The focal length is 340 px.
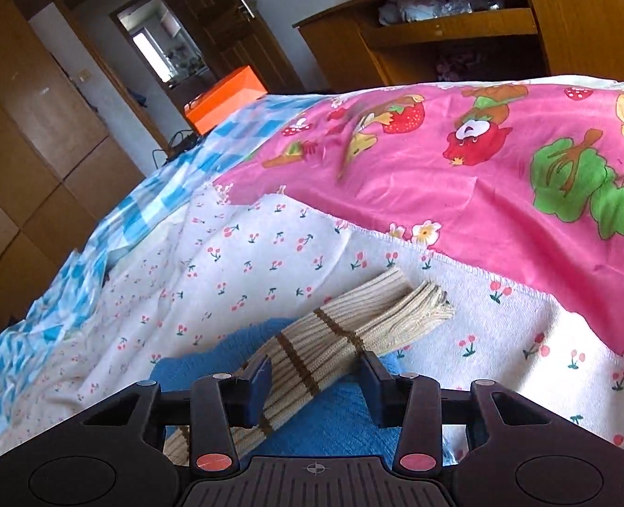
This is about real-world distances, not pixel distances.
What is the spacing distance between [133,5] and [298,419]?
473.4 centimetres

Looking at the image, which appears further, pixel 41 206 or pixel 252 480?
pixel 41 206

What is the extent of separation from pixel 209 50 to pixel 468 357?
124.52 inches

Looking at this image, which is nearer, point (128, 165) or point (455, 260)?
point (455, 260)

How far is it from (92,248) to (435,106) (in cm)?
94.5

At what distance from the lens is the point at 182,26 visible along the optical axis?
2517 mm

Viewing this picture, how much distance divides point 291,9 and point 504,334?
2.252 meters

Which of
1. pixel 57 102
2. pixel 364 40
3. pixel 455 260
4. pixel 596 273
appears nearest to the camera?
pixel 596 273

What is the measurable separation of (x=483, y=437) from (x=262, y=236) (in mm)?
306

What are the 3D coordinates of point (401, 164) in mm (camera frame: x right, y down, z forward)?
(79, -80, 296)

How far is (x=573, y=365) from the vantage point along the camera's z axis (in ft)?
0.431

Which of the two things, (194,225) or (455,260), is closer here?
(455,260)

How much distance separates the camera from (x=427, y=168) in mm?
271

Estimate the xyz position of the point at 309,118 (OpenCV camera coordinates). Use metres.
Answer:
(-0.006, -0.247, 0.603)

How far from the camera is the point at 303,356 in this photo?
0.552 ft

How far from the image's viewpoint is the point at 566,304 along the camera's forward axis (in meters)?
0.150

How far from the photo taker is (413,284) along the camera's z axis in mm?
221

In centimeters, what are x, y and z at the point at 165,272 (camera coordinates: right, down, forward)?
(-21.0, 2.5, 46.9)

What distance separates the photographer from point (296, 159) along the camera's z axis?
0.508 m

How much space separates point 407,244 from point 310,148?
311 millimetres

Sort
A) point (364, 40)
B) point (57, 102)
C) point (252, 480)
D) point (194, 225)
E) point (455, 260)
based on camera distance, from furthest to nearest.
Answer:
1. point (57, 102)
2. point (364, 40)
3. point (194, 225)
4. point (455, 260)
5. point (252, 480)

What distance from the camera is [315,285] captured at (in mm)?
283

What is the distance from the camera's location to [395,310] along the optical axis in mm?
182
